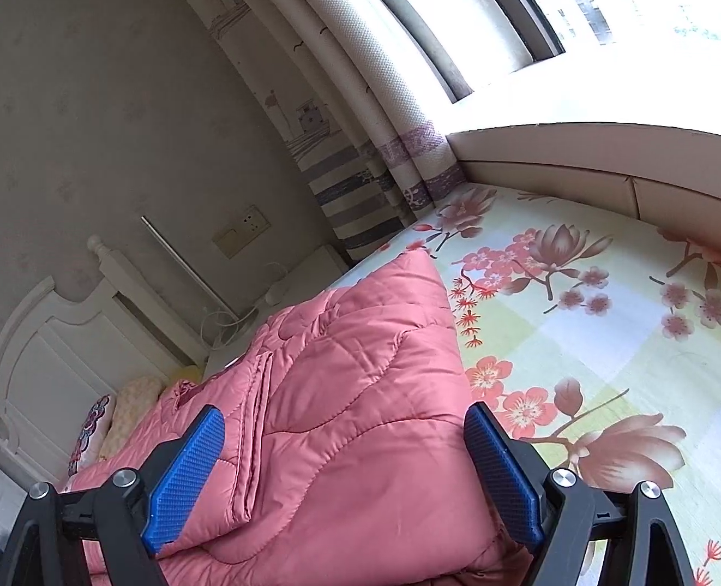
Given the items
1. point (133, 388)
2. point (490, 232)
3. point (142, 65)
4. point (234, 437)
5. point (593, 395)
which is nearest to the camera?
point (593, 395)

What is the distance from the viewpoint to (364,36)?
28.7 centimetres

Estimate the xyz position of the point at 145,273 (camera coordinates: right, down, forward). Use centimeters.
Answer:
(-71.8, -8.1, 96.5)

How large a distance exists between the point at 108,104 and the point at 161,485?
1217 millimetres

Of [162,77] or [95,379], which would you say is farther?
[95,379]

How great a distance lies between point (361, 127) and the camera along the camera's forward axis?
1.682ft

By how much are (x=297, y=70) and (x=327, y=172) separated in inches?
9.80

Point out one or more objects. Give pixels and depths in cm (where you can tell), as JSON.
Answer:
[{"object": "floral bedsheet", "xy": [616, 342], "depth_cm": 13.4}, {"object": "pink quilt", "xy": [343, 452], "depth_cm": 13.2}, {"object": "striped curtain", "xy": [371, 141]}, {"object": "white headboard", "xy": [43, 353]}]

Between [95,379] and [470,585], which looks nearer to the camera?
[470,585]

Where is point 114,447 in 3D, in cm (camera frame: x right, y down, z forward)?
(-73.7, 44.9, 73.0)

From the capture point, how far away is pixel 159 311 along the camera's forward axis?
3.223 ft

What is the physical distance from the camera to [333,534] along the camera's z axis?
0.101 meters

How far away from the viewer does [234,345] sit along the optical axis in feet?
2.988

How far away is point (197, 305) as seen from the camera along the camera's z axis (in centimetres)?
105.3

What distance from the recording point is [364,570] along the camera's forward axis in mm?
84

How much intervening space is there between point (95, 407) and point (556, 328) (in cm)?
130.3

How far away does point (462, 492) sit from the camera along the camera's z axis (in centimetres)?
9.4

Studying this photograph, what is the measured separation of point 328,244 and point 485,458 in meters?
1.029
